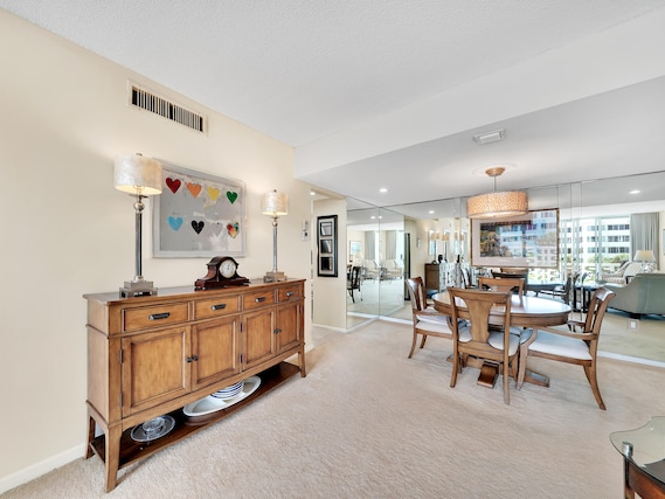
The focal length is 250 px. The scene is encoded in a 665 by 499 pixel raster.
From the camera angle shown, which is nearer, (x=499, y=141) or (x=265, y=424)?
(x=265, y=424)

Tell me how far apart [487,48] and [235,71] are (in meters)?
1.84

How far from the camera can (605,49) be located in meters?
1.69

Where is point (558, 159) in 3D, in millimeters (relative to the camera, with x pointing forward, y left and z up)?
(2886, -2428, 973)

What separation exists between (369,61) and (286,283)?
199cm

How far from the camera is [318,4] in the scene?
1457 millimetres

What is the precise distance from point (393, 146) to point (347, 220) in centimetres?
240

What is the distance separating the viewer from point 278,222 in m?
3.15

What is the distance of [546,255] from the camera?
403 cm

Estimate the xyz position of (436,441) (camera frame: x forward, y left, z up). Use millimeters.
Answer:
(1860, -735, -1373)

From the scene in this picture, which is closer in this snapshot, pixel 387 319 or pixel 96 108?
pixel 96 108

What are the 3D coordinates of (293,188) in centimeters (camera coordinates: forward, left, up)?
(339, 53, 81)

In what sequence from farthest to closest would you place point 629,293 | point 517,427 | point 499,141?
point 629,293 > point 499,141 > point 517,427

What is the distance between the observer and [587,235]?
12.5 ft

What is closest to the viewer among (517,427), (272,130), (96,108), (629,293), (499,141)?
(96,108)

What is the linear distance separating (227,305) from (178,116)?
1.71m

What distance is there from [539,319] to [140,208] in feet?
11.0

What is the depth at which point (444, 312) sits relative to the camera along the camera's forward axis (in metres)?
2.90

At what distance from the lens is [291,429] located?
1.93 metres

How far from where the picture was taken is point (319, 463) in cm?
163

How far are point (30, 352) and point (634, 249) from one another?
6332 mm

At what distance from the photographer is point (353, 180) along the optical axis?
3549 millimetres
